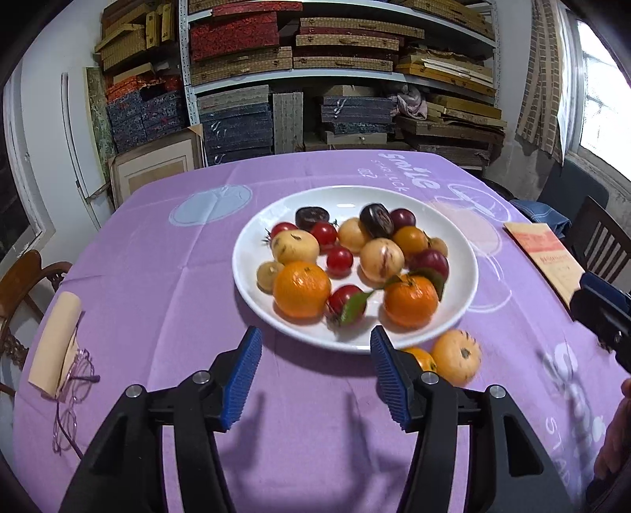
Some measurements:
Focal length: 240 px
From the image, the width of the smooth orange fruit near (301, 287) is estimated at 0.045m.
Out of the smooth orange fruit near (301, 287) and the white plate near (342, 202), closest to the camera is the smooth orange fruit.
